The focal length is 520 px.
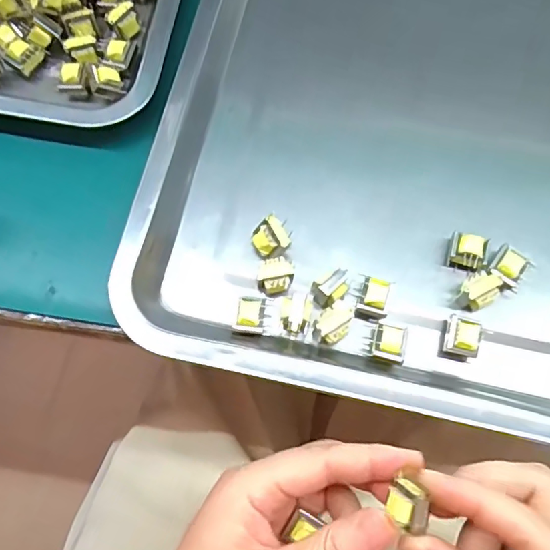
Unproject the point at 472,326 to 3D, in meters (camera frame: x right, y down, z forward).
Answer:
(0.102, 0.027, 0.266)

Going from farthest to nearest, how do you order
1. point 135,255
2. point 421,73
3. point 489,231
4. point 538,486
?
point 421,73
point 489,231
point 135,255
point 538,486

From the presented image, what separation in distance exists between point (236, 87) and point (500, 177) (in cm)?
17.2

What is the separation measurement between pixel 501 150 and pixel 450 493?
21.4 cm

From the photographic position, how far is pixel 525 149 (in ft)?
1.047

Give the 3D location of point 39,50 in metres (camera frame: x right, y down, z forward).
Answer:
(-0.144, -0.138, 0.317)

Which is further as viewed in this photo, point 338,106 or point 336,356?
point 338,106

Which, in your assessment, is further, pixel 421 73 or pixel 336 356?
pixel 421 73

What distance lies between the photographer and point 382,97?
1.103 ft

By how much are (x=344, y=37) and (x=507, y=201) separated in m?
0.151

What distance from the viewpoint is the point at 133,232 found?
0.278 m

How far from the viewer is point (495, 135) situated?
0.325 metres

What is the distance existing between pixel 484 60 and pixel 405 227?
0.127 metres

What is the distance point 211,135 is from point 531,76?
205 millimetres

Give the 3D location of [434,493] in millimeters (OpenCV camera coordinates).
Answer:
(64, 88, 208)

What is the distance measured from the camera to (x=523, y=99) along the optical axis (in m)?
0.326

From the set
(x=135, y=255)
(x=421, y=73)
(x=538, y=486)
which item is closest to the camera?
(x=538, y=486)

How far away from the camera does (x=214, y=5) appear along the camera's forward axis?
0.324 meters

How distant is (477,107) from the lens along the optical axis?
330 millimetres

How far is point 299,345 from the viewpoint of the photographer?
282 millimetres

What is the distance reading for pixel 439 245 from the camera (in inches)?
11.97

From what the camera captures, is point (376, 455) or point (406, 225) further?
point (406, 225)

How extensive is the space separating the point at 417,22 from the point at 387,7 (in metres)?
0.023
